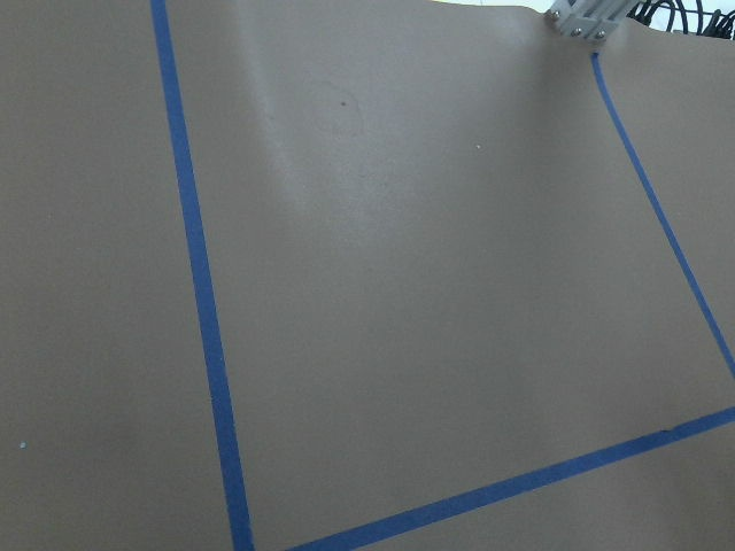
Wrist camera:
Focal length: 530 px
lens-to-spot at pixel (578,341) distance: 39.0 cm
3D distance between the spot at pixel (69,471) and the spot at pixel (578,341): 33.0 cm
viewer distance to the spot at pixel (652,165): 49.8 cm
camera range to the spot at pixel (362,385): 32.1 cm
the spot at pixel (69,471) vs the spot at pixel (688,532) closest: the spot at pixel (69,471)
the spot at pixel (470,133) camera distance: 43.2 cm
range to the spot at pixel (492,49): 48.1 cm
